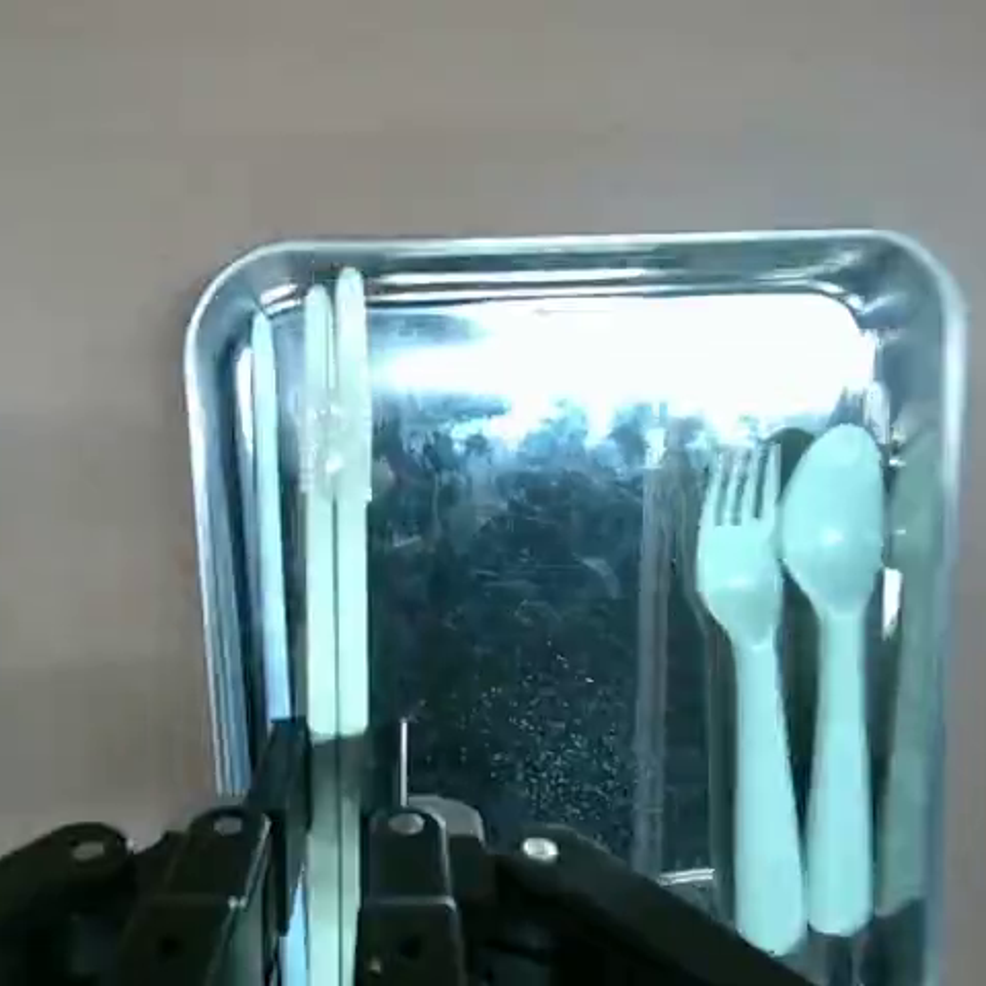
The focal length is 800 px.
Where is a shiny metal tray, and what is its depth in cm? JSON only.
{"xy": [559, 378], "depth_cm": 22.2}
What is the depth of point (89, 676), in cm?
21.8
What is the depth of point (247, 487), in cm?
21.5
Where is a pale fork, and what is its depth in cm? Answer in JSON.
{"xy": [738, 570], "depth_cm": 23.2}
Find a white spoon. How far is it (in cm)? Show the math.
Pixel: (835, 508)
Endpoints: (819, 928), (835, 427)
Size in the image = √((835 − 819)² + (928 − 427)²) = 501 px
True size ≈ 15.4 cm
Distance = focal length × true size / size in the image = 800 × 15.4 / 501 = 24.6 cm
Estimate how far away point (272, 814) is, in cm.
11.7
